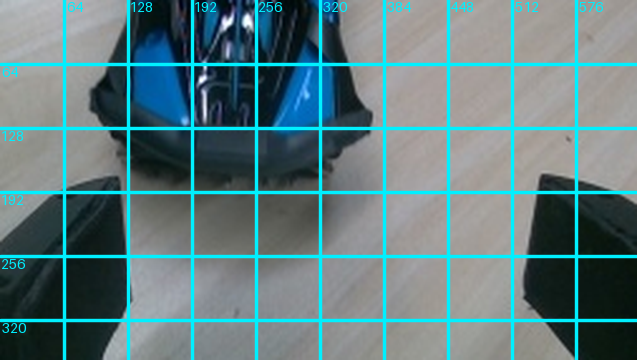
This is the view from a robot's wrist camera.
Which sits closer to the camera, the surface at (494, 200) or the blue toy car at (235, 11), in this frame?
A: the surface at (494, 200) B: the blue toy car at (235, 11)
B
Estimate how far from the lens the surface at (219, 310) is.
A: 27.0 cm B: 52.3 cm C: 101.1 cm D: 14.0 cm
D
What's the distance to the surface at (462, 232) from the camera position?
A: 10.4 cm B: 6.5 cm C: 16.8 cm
C
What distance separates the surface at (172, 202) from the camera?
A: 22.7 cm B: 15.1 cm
B
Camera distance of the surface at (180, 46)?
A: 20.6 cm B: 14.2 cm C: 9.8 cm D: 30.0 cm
B
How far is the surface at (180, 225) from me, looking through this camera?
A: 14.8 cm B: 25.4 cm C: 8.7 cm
A
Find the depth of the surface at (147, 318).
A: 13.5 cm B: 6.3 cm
A
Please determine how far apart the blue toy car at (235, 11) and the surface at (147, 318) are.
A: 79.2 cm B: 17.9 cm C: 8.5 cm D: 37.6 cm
C
